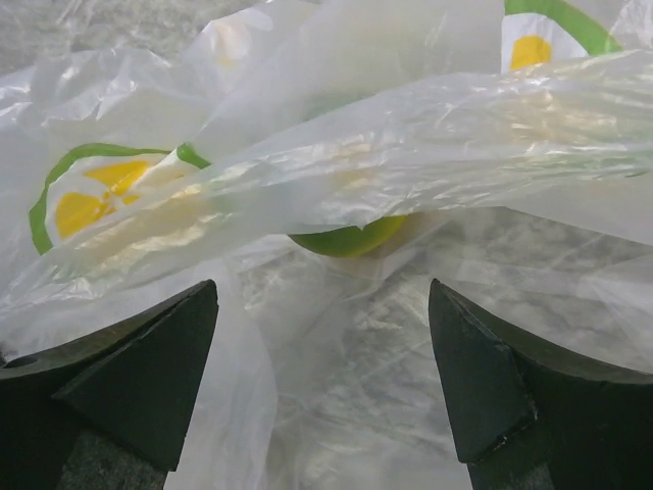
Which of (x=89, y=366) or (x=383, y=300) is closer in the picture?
(x=89, y=366)

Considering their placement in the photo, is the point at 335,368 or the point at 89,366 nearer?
the point at 89,366

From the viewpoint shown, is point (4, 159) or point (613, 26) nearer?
point (613, 26)

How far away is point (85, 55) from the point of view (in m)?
0.29

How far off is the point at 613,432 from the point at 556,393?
0.035 feet

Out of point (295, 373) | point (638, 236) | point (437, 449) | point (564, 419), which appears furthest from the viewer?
point (295, 373)

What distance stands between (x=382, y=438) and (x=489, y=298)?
9.7cm

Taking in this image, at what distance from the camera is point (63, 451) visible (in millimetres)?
69

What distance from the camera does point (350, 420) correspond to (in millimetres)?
226

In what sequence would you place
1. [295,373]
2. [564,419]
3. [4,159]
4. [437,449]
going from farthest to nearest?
[4,159] > [295,373] > [437,449] > [564,419]

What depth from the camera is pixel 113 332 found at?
96 millimetres

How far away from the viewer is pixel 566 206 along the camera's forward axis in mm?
187

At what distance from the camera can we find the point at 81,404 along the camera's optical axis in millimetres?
73

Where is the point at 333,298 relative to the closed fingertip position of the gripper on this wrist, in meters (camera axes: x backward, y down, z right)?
(-0.079, 0.013, 0.004)

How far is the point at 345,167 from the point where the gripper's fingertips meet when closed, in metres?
0.05

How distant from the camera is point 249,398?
24.9 centimetres

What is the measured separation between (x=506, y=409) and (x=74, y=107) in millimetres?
324

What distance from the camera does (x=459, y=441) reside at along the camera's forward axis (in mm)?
113

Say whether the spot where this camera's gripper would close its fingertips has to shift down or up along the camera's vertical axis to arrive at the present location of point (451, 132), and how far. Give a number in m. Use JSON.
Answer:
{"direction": "up", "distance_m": 0.063}

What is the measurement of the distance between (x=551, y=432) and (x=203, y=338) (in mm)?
109

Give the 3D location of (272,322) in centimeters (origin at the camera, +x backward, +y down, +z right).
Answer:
(-24.3, 4.8, -3.7)

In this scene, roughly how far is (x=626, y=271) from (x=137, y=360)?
198 mm

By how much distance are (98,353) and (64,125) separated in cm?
26.8

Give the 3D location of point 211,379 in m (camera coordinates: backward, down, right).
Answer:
(-0.259, 0.088, -0.080)

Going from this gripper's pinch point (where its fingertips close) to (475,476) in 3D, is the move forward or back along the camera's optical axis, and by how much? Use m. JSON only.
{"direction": "back", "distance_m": 0.049}

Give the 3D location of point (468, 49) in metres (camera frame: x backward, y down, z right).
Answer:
(-0.199, -0.097, 0.067)

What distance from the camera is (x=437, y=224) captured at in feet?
0.68
